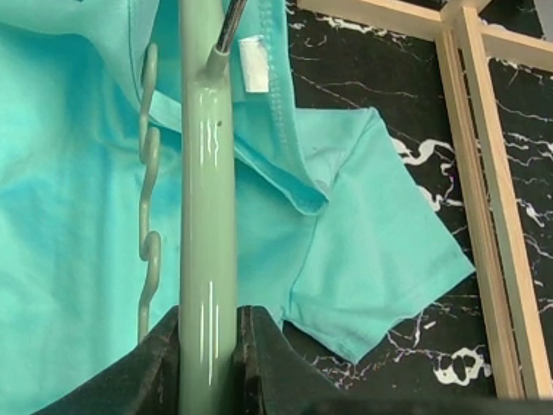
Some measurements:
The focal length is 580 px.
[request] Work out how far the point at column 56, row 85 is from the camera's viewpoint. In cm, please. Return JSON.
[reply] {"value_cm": 30.4}
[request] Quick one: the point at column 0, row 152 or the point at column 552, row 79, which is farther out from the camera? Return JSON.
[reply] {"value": "point at column 552, row 79"}
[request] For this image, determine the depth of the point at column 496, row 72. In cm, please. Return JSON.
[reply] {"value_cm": 54.4}
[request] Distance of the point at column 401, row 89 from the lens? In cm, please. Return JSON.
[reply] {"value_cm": 48.8}
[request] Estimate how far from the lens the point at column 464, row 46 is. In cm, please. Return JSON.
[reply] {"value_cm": 48.4}
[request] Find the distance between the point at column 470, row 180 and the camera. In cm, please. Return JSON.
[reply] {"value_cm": 45.4}
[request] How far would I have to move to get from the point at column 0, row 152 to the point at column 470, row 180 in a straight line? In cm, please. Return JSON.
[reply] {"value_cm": 33.5}
